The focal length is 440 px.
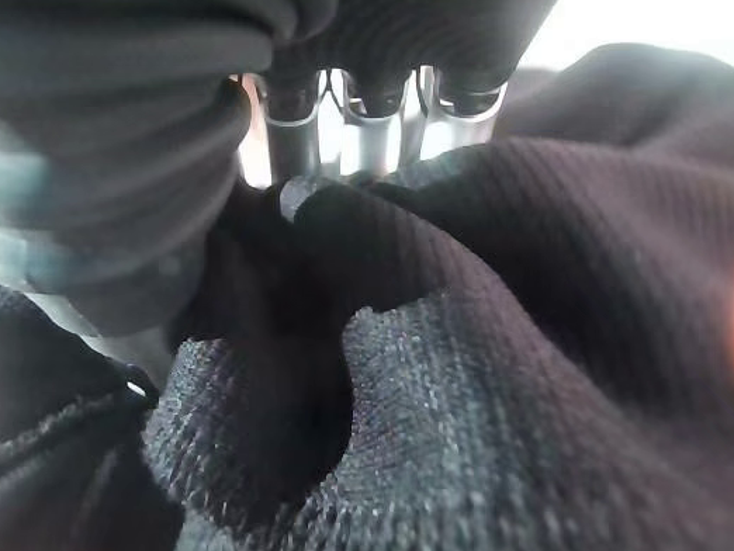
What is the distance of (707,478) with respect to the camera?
0.159 feet

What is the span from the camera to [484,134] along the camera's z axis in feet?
0.33

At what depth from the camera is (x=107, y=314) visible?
0.196 feet

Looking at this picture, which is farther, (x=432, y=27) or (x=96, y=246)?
(x=432, y=27)

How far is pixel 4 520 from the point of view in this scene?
0.216 feet

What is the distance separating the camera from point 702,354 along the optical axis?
68 mm

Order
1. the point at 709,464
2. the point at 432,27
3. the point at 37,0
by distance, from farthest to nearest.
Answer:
1. the point at 432,27
2. the point at 709,464
3. the point at 37,0

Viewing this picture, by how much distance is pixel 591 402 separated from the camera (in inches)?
2.05

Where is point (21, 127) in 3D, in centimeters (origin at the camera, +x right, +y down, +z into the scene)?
(-3.4, -1.5, 4.1)

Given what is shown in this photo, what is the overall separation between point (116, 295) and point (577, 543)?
0.06m

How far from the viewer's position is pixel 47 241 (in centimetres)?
5.2

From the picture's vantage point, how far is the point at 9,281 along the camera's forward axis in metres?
0.06

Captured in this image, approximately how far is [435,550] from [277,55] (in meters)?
0.08

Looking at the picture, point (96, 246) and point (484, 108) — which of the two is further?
point (484, 108)

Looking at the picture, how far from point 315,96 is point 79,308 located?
6.4 cm

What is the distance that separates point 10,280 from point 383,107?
0.07 metres

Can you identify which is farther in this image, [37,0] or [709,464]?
[709,464]

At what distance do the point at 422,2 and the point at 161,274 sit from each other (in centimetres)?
5.7

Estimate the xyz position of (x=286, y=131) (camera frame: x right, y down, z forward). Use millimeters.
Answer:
(-18, -32, 98)

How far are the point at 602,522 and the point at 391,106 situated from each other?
7.8cm

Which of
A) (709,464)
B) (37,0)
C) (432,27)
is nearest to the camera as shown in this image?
(37,0)

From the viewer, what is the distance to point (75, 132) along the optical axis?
0.04m

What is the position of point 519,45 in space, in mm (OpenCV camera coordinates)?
(27, -41, 85)
